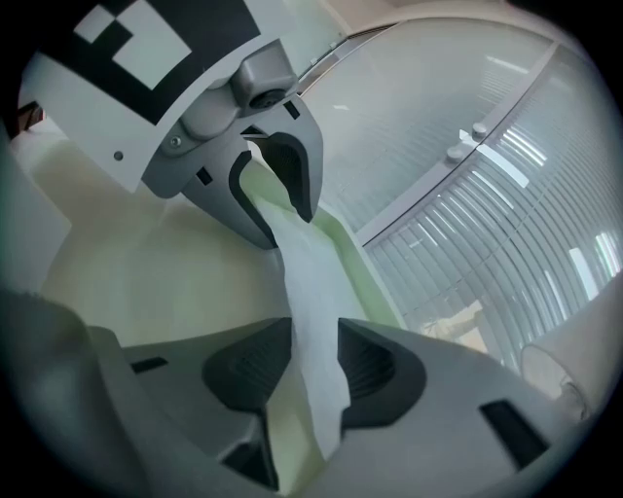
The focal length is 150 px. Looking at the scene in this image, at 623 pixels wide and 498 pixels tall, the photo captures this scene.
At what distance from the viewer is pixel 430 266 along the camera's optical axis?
215 mm

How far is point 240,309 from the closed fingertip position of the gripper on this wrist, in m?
0.05

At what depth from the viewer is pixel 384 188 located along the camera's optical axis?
0.29m

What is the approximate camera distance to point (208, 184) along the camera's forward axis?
2.75 inches

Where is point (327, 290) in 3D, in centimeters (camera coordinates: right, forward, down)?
(2.0, 18.8, 5.5)

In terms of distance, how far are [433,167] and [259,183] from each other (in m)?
0.30

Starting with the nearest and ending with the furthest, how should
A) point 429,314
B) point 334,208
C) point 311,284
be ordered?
point 311,284 < point 429,314 < point 334,208

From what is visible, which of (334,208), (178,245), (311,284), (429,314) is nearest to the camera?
(178,245)

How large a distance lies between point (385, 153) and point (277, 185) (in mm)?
294

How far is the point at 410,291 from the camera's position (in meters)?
0.23

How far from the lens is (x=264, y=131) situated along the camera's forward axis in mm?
71

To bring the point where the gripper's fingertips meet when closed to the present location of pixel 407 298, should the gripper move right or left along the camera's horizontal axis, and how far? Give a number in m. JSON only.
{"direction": "right", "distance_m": 0.180}

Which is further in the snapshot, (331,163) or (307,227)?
(331,163)

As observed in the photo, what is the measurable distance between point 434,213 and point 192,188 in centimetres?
33.3

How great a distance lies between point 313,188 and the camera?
0.13 meters

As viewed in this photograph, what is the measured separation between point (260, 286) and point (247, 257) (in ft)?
0.11

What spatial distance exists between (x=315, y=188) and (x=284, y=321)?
0.12 m

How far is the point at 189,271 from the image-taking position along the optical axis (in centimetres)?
9.6

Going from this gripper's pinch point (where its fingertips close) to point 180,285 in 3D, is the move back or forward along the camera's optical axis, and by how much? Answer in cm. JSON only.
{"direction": "back", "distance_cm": 2.1}

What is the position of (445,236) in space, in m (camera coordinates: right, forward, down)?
(0.232, 0.205, -0.020)

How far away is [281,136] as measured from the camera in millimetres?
80

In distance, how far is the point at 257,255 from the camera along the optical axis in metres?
0.15

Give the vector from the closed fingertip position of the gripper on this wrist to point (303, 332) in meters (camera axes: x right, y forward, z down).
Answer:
(-0.002, 0.022, 0.027)

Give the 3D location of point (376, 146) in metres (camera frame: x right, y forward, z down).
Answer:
(0.167, 0.320, -0.266)

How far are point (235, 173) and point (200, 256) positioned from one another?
7.9 cm

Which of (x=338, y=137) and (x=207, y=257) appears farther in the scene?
(x=338, y=137)

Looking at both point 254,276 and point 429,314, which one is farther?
point 429,314
